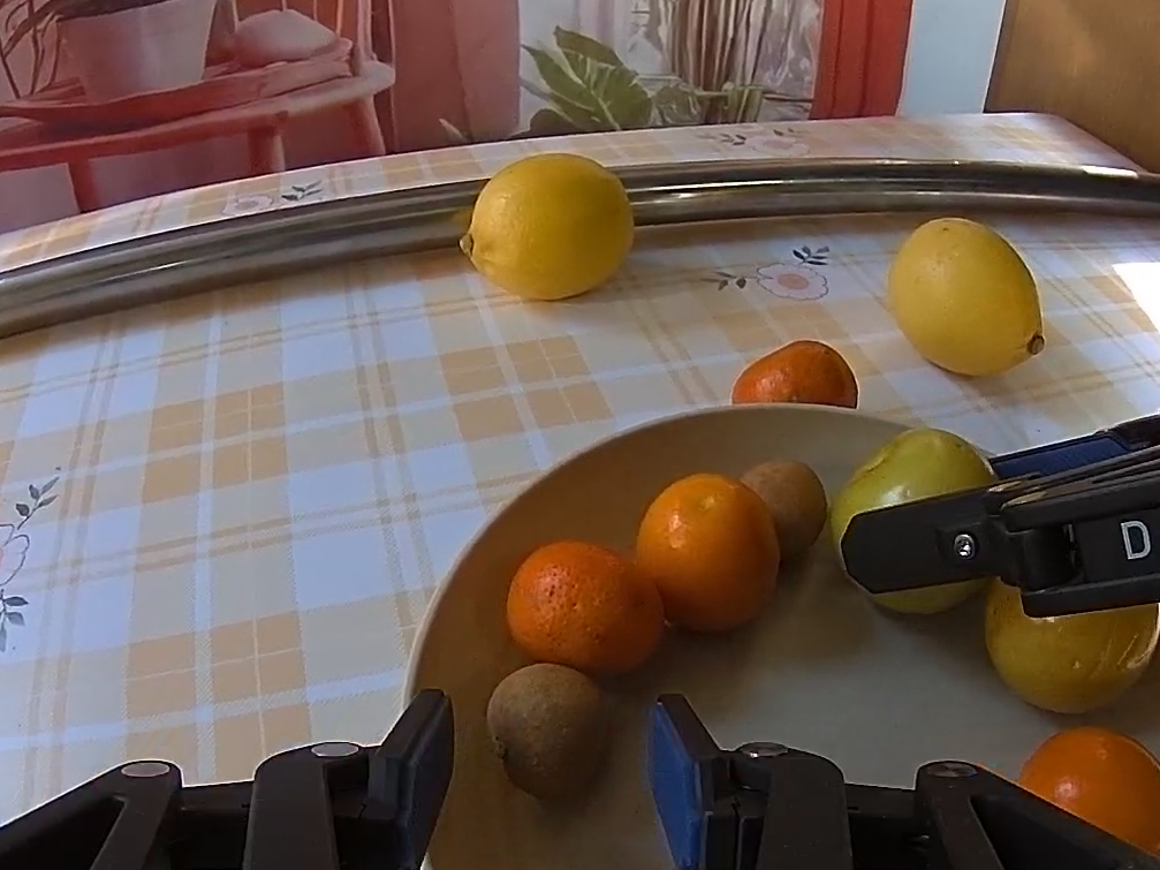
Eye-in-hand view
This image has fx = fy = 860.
Asked which side of the orange fruit @ [705, 552] the mandarin @ [1101, 776] is on, which answer would be the truth, left or right?
right
If I put my fingers on the right side of the orange fruit @ [705, 552], from the camera's view, are they between the orange fruit @ [705, 552] and the mandarin @ [1101, 776]?
yes
Is it true that the part of the beige plate @ [851, 682] is anywhere but the left half of the image?
yes
